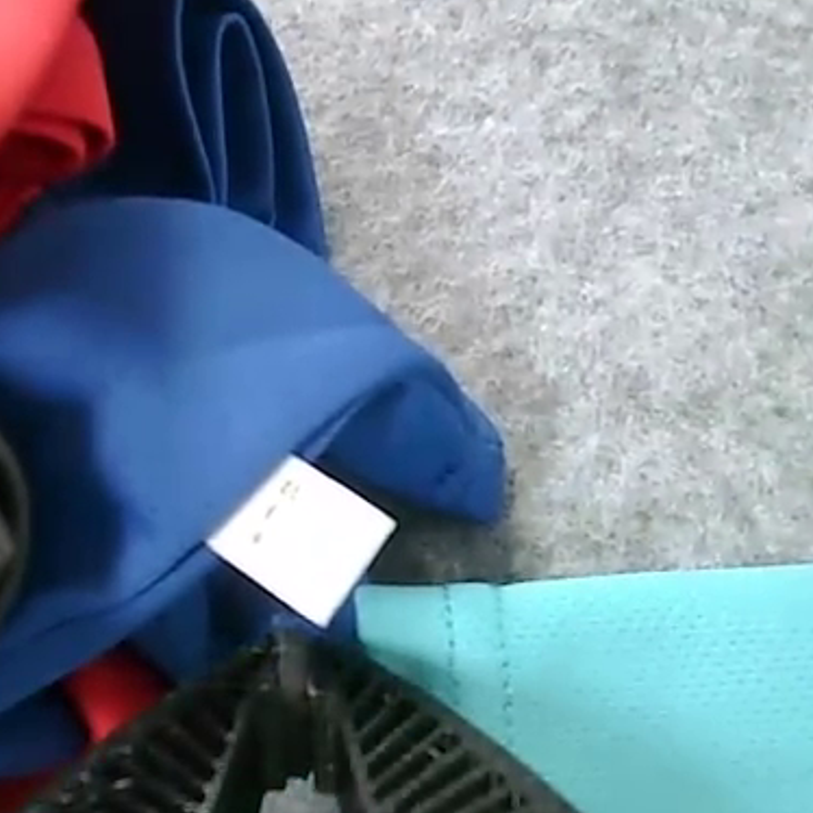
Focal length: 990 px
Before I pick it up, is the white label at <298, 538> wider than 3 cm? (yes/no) no
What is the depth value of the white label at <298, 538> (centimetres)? 10.8 cm
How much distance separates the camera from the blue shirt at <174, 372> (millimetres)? 114 mm
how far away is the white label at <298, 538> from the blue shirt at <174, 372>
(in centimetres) 2.4 cm
